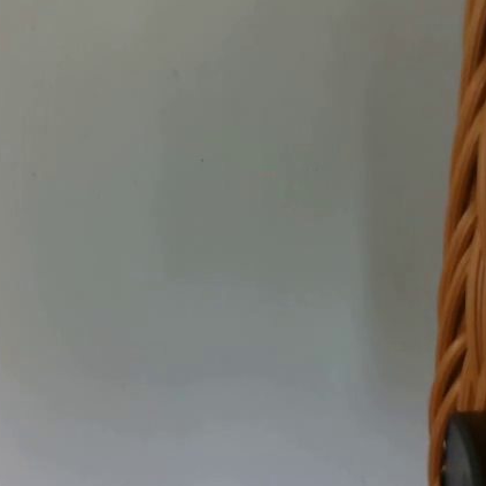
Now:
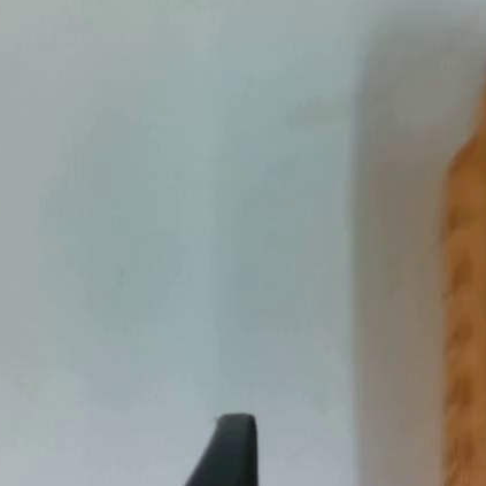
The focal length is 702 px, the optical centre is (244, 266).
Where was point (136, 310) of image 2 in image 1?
out of view
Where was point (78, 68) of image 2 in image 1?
out of view
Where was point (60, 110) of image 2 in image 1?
out of view
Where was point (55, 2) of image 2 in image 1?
out of view
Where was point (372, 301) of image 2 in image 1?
out of view
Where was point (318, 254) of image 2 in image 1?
out of view
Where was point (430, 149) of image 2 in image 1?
out of view
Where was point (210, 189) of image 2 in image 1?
out of view
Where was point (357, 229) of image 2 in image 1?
out of view
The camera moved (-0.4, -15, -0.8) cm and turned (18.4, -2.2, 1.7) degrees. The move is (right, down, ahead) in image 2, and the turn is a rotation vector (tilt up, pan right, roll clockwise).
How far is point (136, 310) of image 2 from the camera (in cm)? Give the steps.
Same point in image 1: out of view, so can't triangulate
Depth ≈ 28.5 cm
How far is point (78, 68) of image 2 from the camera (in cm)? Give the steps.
Same point in image 1: out of view, so can't triangulate
Depth ≈ 28.8 cm
